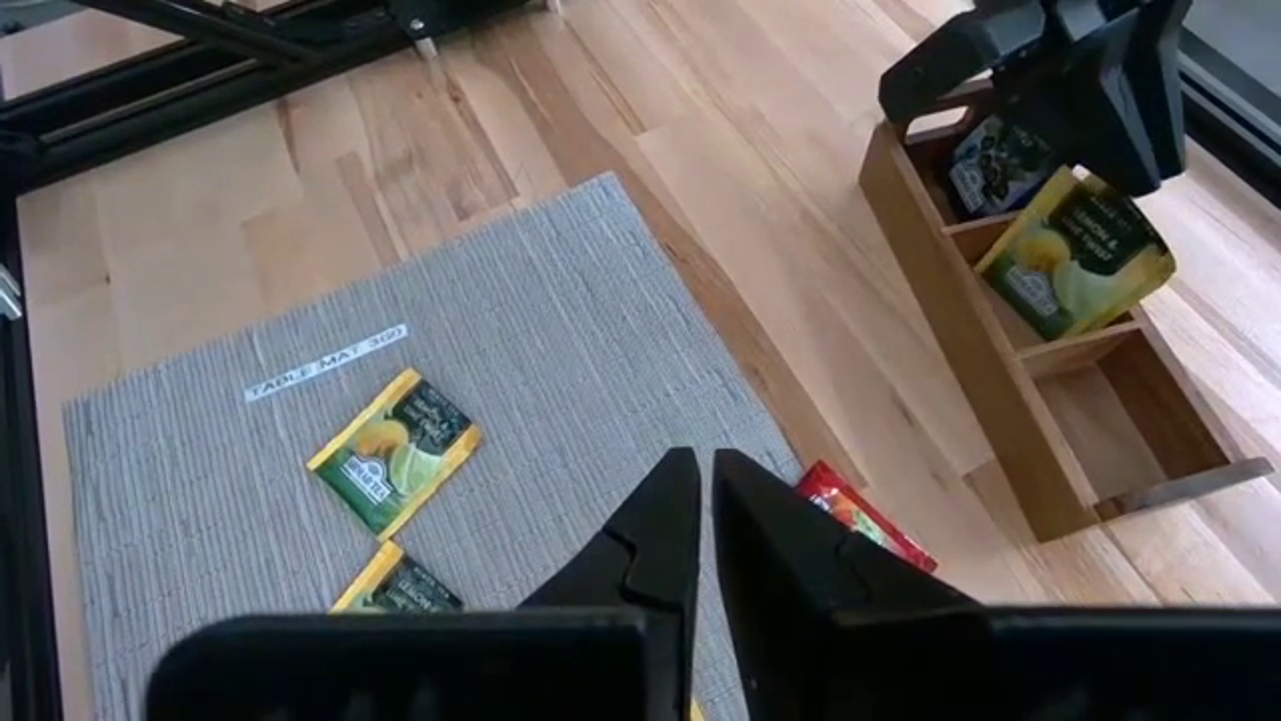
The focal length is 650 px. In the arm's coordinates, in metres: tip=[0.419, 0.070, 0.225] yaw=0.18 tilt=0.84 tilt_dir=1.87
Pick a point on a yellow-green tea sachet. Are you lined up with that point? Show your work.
Yellow-green tea sachet: at (1073, 253)
Going straight down, the gripper lands at: (729, 611)
Gap right in the picture ~ 0.180 m
Gap up in the picture ~ 0.162 m
Picture right, in the arm's axes = (cos(yaw), sin(yaw)) = (cos(0.18), sin(0.18)) = (0.984, 0.179)
Picture up, in the arm's axes = (-sin(yaw), cos(yaw)) = (-0.179, 0.984)
Move = gap right * picture right + gap up * picture up = 0.180 * (0.984, 0.179) + 0.162 * (-0.179, 0.984) = (0.148, 0.192) m
Goal = tip + move = (0.419, 0.070) + (0.148, 0.192) = (0.567, 0.262) m
Length of the move = sqrt(0.148**2 + 0.192**2) = 0.242 m
Lined up (within 0.02 m)? 0.242 >= 0.02, so no
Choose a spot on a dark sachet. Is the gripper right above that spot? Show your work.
Dark sachet: at (995, 165)
Going straight down, the gripper lands at: (729, 611)
Gap right in the picture ~ 0.162 m
Gap up in the picture ~ 0.233 m
Picture right, in the arm's axes = (cos(yaw), sin(yaw)) = (cos(0.18), sin(0.18)) = (0.984, 0.179)
Picture up, in the arm's axes = (-sin(yaw), cos(yaw)) = (-0.179, 0.984)
Move = gap right * picture right + gap up * picture up = 0.162 * (0.984, 0.179) + 0.233 * (-0.179, 0.984) = (0.118, 0.258) m
Goal = tip + move = (0.419, 0.070) + (0.118, 0.258) = (0.537, 0.328) m
Length of the move = sqrt(0.118**2 + 0.258**2) = 0.284 m
Lined up (within 0.02 m)? 0.284 >= 0.02, so no
